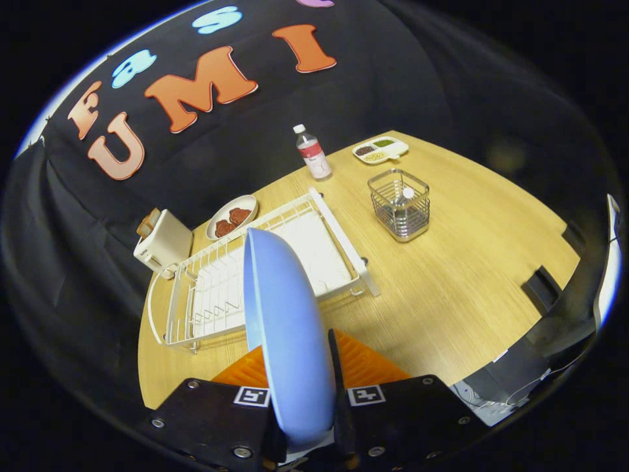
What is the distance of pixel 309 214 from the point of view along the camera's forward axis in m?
0.48

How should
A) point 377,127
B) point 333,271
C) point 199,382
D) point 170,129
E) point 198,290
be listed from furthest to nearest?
1. point 377,127
2. point 170,129
3. point 198,290
4. point 333,271
5. point 199,382

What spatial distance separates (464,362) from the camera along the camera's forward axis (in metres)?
0.14

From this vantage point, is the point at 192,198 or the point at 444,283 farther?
the point at 192,198

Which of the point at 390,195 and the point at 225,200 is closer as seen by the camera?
the point at 390,195

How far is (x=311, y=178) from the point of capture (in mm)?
645

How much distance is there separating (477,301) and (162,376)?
0.59 m

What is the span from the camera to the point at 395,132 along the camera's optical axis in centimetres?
70.6

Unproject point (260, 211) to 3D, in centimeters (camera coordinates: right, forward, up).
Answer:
(-15.8, 61.1, 8.4)

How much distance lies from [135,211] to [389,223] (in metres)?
0.98

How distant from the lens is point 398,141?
57.1 centimetres

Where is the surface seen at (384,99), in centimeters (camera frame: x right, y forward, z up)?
(27.5, 63.5, 60.7)

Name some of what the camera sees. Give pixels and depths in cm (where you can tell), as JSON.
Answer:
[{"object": "white toaster", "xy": [164, 242], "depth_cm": 49.3}, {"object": "red label", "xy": [312, 153], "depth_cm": 51.5}, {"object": "divided snack tray", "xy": [380, 150], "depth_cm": 57.1}, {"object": "white wire dish rack", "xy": [335, 229]}, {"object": "light blue plate", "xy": [283, 328]}, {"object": "white-tipped spoon handle", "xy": [407, 194]}]

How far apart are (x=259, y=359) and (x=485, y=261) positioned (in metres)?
0.30

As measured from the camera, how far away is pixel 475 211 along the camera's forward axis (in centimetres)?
30.5

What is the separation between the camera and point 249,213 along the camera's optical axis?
0.60 metres

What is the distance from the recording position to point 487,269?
0.22 m

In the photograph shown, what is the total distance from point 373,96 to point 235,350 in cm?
95.4
